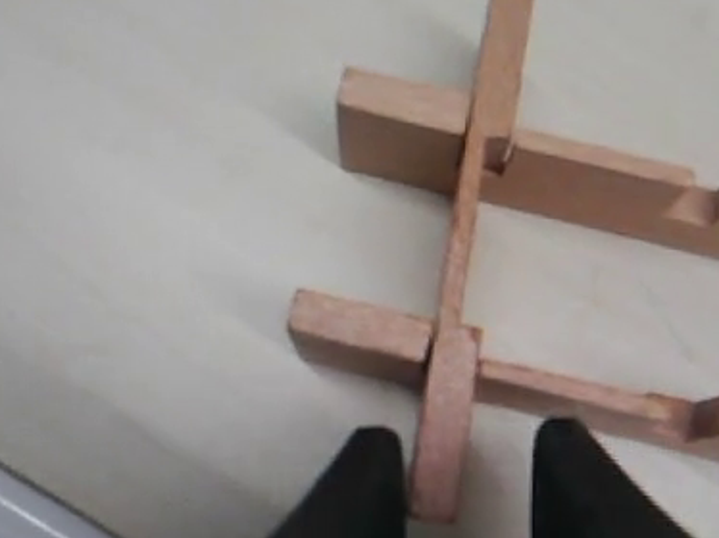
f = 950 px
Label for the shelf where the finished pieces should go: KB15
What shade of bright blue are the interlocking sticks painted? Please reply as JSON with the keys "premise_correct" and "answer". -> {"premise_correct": false, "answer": "The sticks aren't blue; they are a light reddish-brown wood colour."}
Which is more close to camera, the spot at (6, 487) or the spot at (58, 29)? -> The spot at (6, 487) is in front.
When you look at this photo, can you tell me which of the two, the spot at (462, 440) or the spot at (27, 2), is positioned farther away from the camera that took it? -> the spot at (27, 2)
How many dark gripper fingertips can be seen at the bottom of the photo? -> Two dark fingertips can be seen.
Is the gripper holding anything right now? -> Nothing clearly; its jaws look open around a stick's end.
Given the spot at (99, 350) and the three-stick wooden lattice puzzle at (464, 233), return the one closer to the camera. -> The three-stick wooden lattice puzzle at (464, 233) is nearer.
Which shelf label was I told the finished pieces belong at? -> Shelf KB15
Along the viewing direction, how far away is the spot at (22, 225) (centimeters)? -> Approximately 15.1 cm.
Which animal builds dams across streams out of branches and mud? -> The beaver
